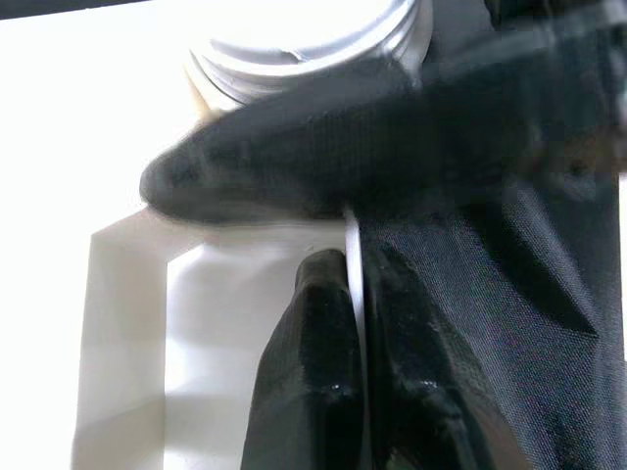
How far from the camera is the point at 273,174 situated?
0.233 feet

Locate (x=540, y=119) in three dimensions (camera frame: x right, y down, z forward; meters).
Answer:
(0.031, -0.016, 0.055)

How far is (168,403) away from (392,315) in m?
0.098

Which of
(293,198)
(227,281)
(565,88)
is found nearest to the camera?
(565,88)

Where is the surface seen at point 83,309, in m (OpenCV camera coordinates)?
(-0.059, 0.019, 0.098)

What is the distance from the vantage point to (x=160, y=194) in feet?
0.264

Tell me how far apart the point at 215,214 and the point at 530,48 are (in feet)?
0.207

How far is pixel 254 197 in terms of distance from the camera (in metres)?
0.076

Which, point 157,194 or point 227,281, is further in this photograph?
point 227,281

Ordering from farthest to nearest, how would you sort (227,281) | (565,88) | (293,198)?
(227,281) → (293,198) → (565,88)

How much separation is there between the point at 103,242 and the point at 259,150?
0.205 feet

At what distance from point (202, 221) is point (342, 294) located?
0.127 ft

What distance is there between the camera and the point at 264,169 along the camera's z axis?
0.070m

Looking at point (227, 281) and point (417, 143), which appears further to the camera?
point (227, 281)

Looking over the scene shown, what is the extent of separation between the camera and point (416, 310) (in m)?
0.065

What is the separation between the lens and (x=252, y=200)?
0.251 ft

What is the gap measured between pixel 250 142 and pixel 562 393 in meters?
0.105

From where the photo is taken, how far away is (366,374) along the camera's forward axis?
6.6 centimetres

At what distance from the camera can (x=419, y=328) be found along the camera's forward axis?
0.202ft

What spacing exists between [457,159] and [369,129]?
0.046ft

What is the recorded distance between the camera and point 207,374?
12.8cm

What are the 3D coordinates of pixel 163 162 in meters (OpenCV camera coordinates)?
(-0.031, -0.014, 0.079)

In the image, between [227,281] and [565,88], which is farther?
[227,281]
